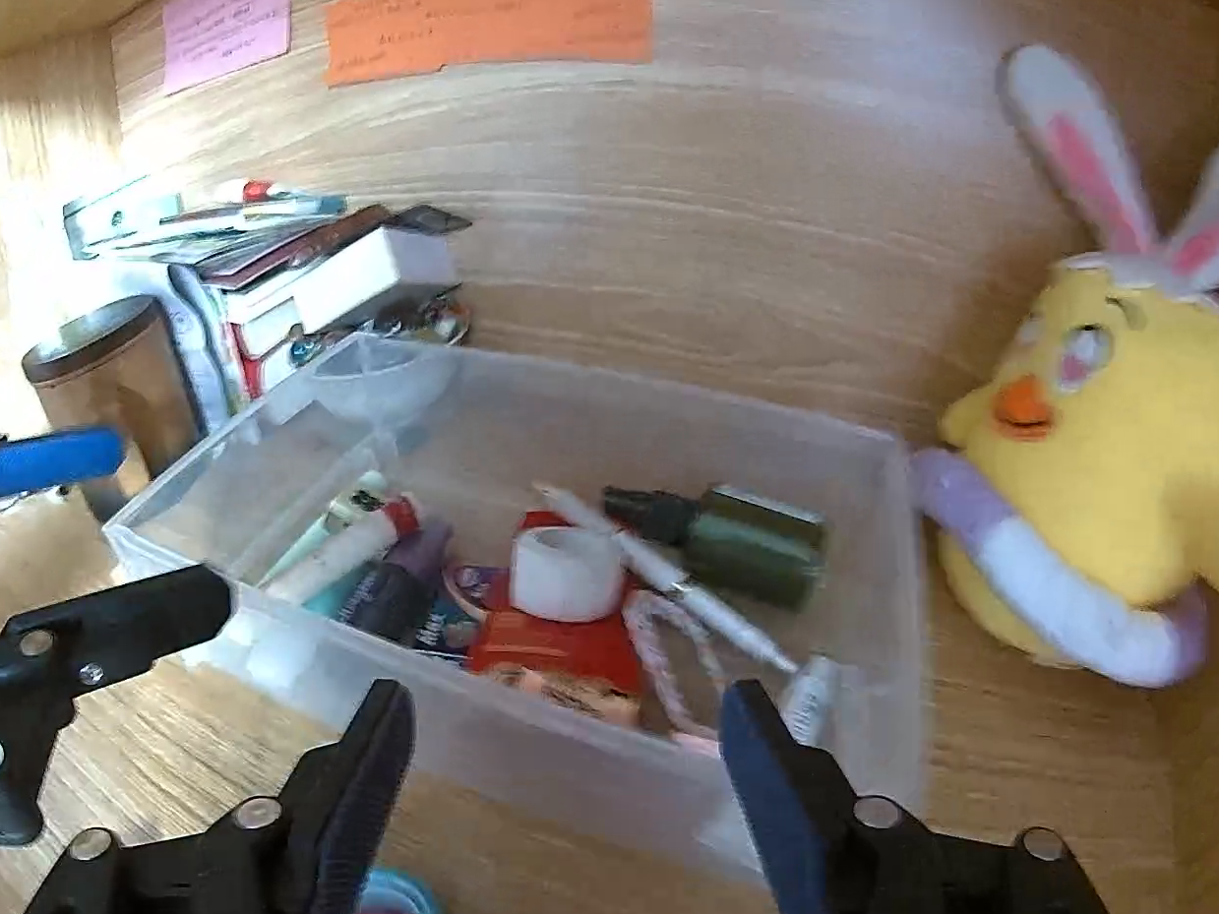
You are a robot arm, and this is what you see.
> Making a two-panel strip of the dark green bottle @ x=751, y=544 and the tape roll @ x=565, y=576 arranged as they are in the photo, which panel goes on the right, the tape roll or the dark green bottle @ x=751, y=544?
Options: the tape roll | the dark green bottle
the dark green bottle
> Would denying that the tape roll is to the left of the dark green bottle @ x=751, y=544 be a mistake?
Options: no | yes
yes
